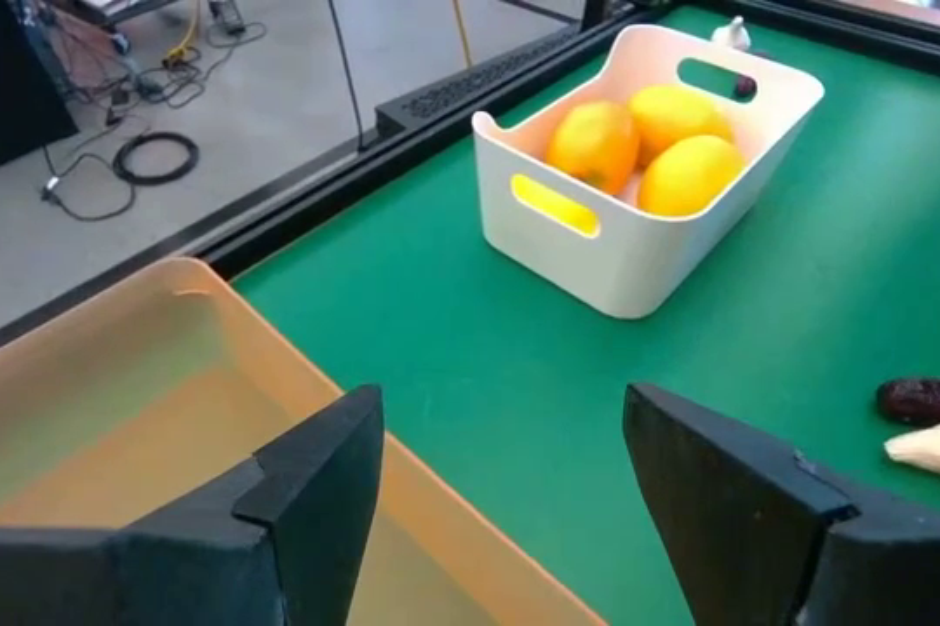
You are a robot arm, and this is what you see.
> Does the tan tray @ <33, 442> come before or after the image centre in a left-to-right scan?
before
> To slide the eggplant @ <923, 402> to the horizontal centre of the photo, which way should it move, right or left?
left
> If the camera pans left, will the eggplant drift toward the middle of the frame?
no
